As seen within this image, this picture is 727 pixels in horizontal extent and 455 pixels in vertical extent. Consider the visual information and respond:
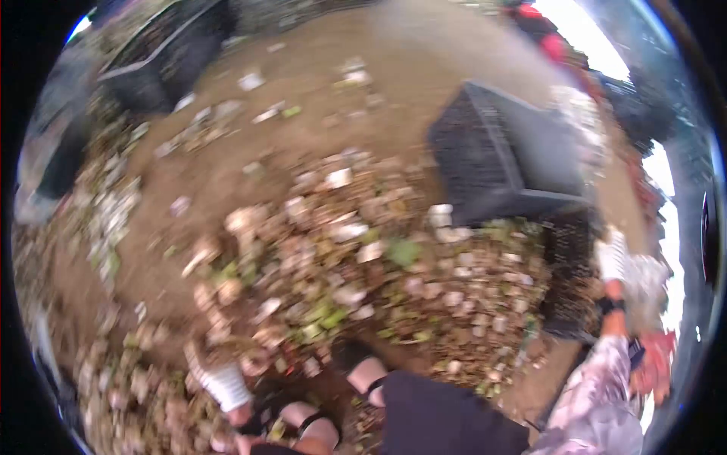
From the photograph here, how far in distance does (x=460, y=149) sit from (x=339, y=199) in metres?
0.295

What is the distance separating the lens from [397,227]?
504 mm

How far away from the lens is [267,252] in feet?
1.427

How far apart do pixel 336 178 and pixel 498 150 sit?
12.78 inches

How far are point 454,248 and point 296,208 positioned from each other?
38.3 cm

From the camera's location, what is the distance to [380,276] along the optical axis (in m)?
0.483

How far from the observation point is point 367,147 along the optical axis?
527mm

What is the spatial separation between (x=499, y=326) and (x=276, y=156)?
0.673 meters

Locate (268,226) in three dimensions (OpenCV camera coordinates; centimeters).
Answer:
(-19.4, -2.0, 43.2)

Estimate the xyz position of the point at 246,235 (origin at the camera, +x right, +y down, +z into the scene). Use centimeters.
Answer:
(-23.3, -0.1, 41.3)

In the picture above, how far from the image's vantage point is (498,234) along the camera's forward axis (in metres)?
0.526

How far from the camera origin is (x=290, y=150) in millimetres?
482

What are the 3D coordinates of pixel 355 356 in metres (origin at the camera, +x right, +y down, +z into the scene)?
(-0.022, 0.250, 0.438)

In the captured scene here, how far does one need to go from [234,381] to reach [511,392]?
815mm

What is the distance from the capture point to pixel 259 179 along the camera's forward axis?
0.456 meters

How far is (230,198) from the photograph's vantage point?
0.433 meters

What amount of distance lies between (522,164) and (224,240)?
59.6 centimetres

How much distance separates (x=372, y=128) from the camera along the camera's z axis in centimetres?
54.1

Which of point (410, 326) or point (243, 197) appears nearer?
point (243, 197)

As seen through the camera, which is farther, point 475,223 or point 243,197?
point 475,223
